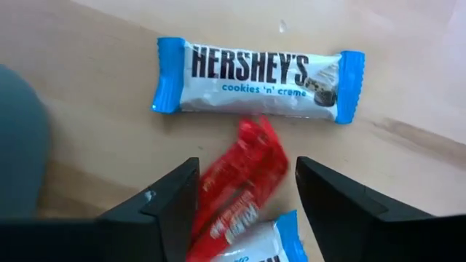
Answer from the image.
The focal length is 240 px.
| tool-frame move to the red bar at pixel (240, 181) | 7 mm left, 3 mm down, 5 mm back. |
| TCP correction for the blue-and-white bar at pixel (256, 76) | 0 mm right, 41 mm up. |
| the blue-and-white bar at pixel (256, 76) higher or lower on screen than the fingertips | Higher. |
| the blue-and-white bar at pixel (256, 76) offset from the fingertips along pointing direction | 8 mm. |
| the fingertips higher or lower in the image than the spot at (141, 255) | Higher. |
